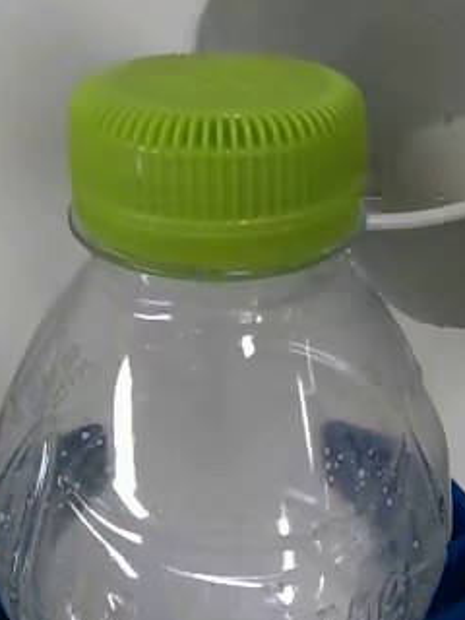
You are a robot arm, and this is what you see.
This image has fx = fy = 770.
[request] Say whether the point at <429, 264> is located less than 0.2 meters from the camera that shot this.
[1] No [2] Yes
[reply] 1
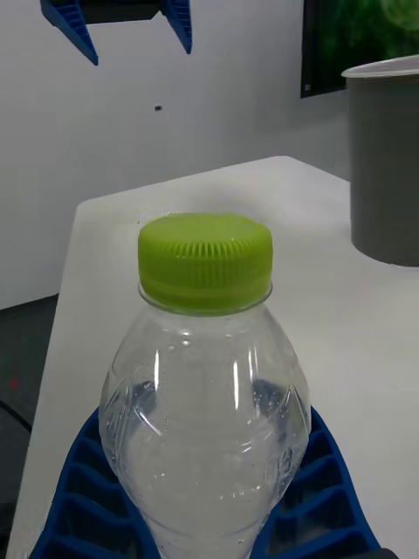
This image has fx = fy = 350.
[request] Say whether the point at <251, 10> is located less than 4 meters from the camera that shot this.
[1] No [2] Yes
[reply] 2
